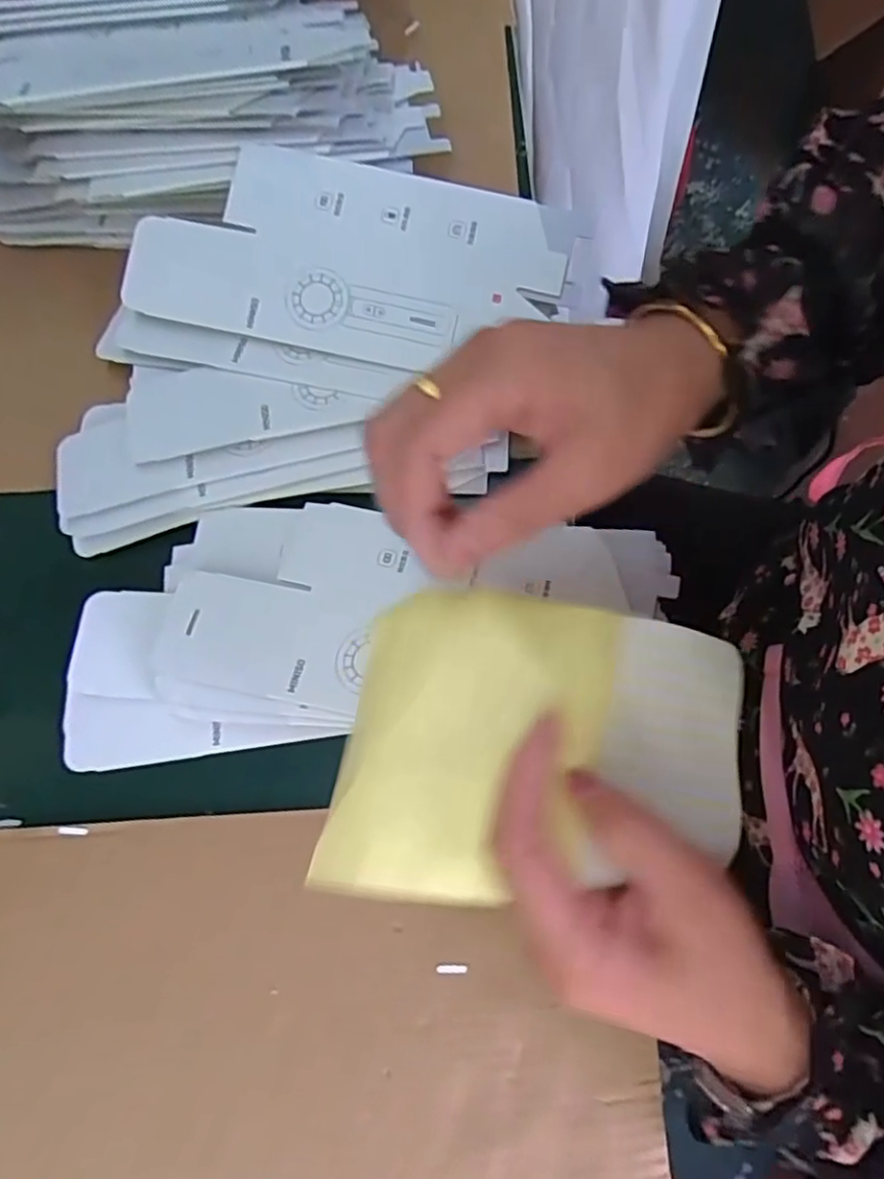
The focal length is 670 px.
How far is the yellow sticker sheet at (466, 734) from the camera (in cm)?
25.8
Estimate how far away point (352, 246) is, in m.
0.413
